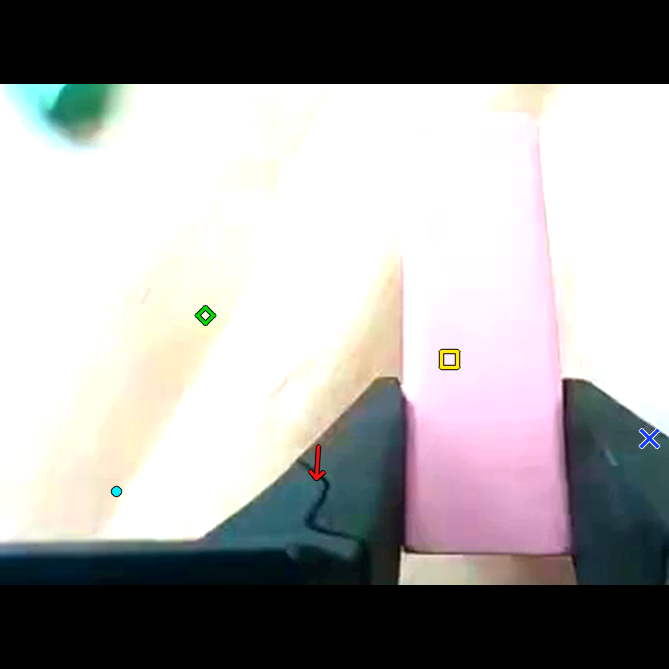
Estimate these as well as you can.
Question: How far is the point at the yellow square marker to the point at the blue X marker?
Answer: They're about 1.2 inches apart.

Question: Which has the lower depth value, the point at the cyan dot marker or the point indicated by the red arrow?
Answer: The closer one is the point indicated by the red arrow.

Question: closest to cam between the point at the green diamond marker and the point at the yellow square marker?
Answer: Going with the point at the yellow square marker.

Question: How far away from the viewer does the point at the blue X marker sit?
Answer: I'd say 3.1 inches.

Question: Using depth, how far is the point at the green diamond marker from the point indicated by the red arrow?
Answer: Around 3.2 inches, point to point.

